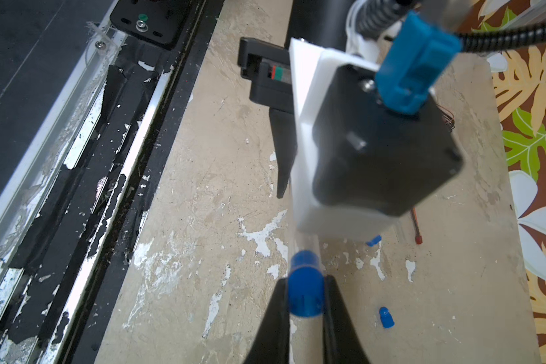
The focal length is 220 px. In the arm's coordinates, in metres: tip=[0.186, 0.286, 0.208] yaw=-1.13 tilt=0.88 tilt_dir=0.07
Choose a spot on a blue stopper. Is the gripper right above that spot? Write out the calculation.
Blue stopper: at (306, 300)
Where the gripper would land: (303, 291)
Offset right in the picture ≈ -0.004 m
Offset up in the picture ≈ -0.001 m
Picture right, in the arm's axes = (cos(yaw), sin(yaw)) = (cos(-1.13), sin(-1.13)) = (0.427, -0.904)
Picture up, in the arm's axes = (-sin(yaw), cos(yaw)) = (0.904, 0.427)
Move = offset right × picture right + offset up × picture up = -0.004 × (0.427, -0.904) + (-0.001) × (0.904, 0.427) = (-0.003, 0.003) m
New position = tip + move = (0.186, 0.286) + (-0.003, 0.003) = (0.183, 0.289) m
Distance to move = √((-0.003)² + 0.003²) = 0.004 m
Lined up (within 0.02 m)? 0.004 < 0.02, so yes
